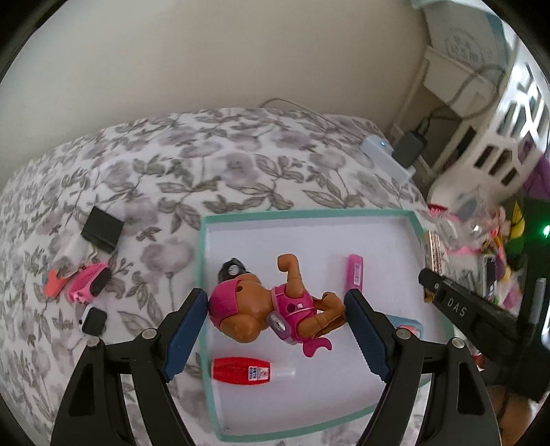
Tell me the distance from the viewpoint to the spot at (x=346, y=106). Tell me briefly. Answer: The spot at (x=346, y=106) appears at a camera distance of 0.447 m.
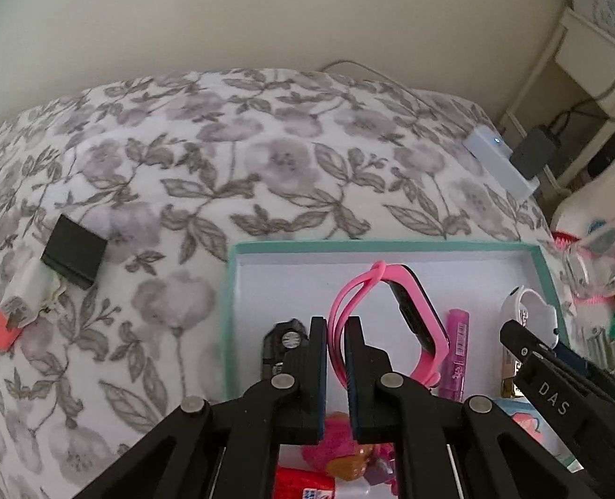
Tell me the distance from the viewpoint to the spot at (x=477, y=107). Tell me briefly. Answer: The spot at (x=477, y=107) appears at a camera distance of 0.401 m.
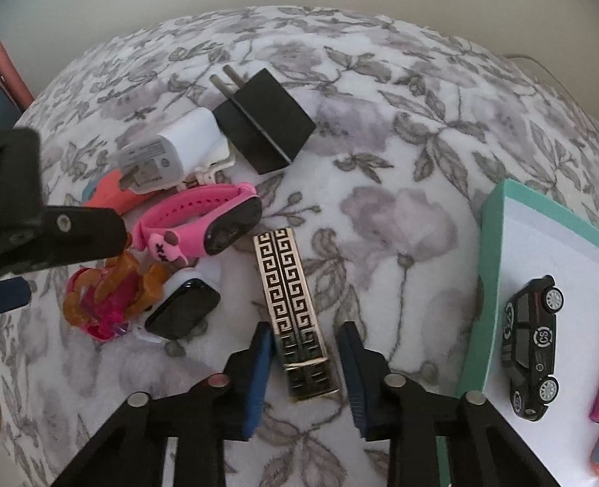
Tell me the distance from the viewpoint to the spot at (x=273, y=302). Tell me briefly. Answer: The spot at (x=273, y=302) appears at a camera distance of 0.119 m.
